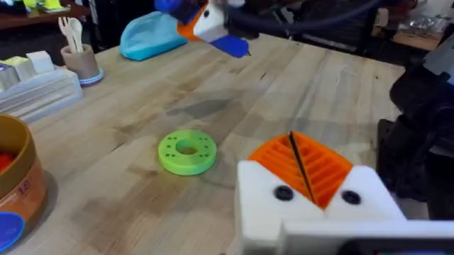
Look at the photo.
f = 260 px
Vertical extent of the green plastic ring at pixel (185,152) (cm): 2
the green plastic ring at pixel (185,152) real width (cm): 9
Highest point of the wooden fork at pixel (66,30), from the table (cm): 11
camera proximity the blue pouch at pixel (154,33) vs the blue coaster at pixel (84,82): blue coaster
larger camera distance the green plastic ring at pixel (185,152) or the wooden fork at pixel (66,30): wooden fork
